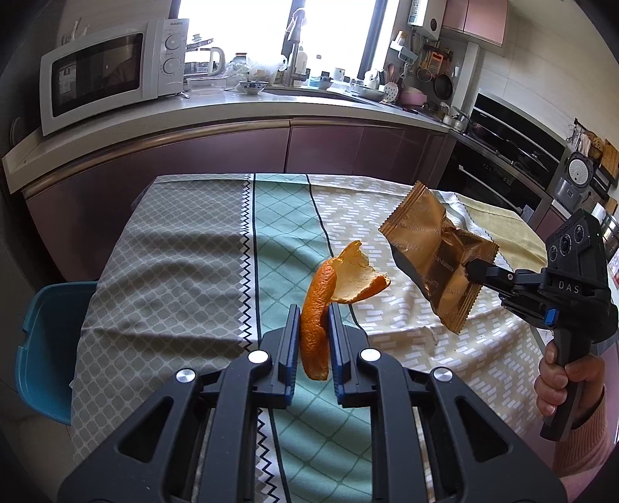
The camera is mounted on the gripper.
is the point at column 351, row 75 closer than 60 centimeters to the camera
no

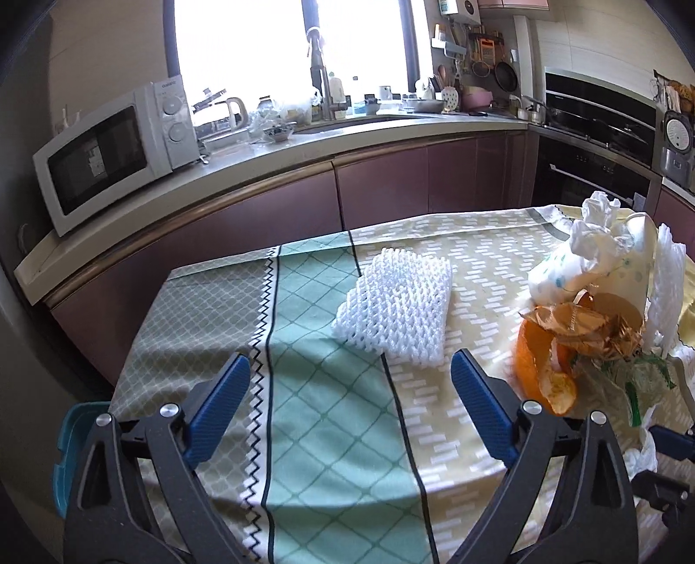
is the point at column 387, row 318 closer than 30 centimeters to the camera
yes

